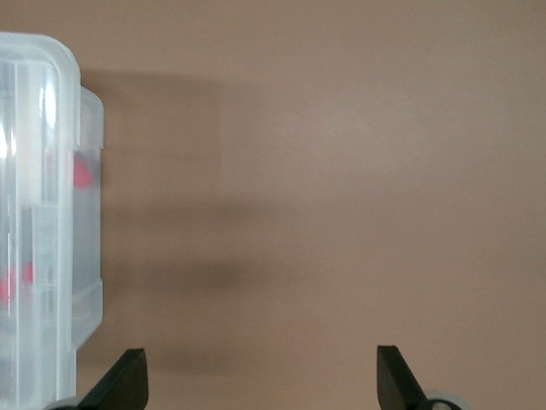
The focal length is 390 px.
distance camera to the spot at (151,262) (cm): 55.4
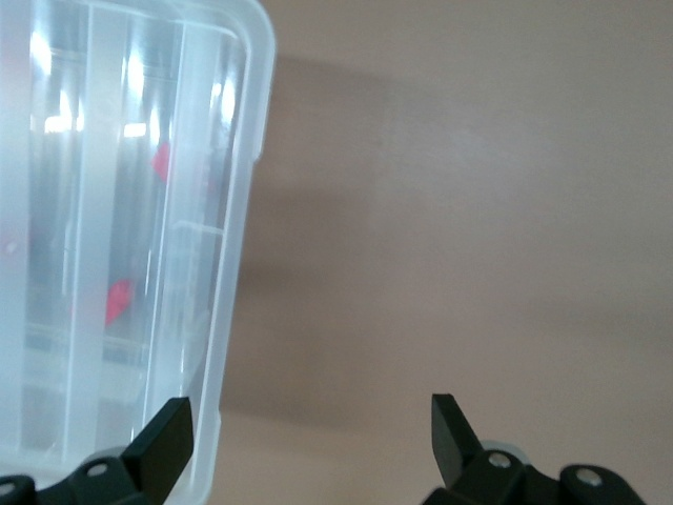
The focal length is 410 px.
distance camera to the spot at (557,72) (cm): 41.8
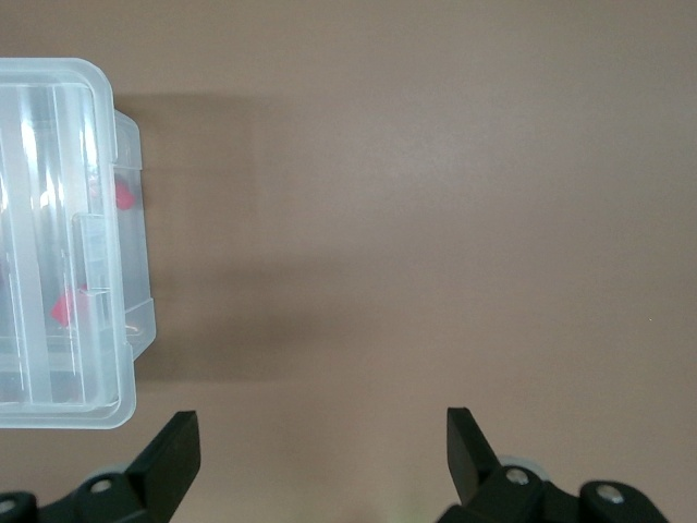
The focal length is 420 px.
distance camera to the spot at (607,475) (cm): 65.4
